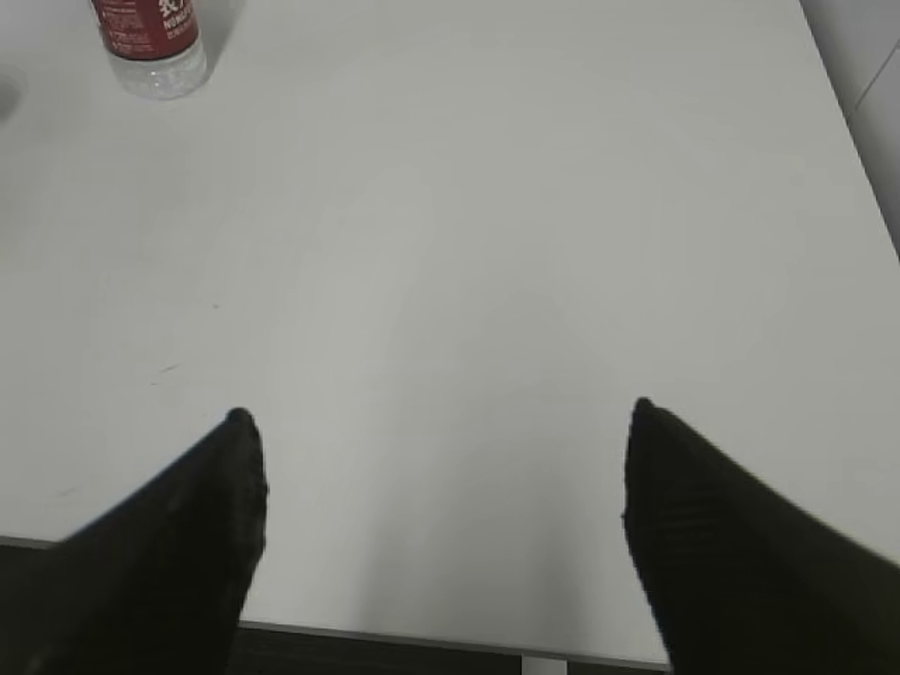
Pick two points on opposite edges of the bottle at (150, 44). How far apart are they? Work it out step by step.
True size ≈ 6.0 cm
Endpoints: (109, 55), (198, 33)
Size in the image = sqrt((198 - 109)^2 + (55 - 33)^2) = 92 px
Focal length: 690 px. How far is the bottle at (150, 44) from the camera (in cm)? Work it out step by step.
Depth = focal length * true size / size in the image = 690 * 6.0 / 92 = 45.0 cm
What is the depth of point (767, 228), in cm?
45.8
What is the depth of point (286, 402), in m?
0.360
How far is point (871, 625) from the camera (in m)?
0.062
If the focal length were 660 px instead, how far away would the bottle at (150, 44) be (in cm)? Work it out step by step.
Depth = focal length * true size / size in the image = 660 * 6.0 / 92 = 43.0 cm
